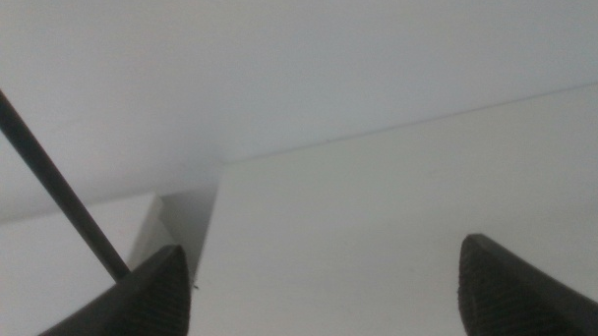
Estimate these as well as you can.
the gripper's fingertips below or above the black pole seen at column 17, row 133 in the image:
below
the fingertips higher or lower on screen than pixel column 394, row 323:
higher
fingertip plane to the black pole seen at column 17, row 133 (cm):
27
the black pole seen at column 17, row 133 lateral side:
left
